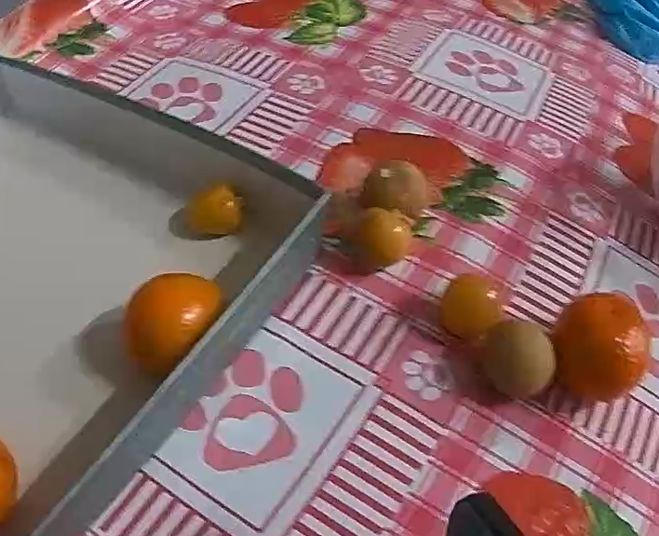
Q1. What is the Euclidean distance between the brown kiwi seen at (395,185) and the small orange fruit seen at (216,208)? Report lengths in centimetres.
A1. 7.2

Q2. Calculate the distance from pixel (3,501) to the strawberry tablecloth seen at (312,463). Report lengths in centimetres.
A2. 10.0

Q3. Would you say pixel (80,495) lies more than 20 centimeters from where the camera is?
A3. No.

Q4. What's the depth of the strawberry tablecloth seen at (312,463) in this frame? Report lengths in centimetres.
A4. 18.0

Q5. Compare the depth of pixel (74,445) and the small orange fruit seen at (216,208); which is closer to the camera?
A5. pixel (74,445)

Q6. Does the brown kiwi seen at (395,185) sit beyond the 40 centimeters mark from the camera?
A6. No.

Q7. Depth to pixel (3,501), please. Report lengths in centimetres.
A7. 14.2

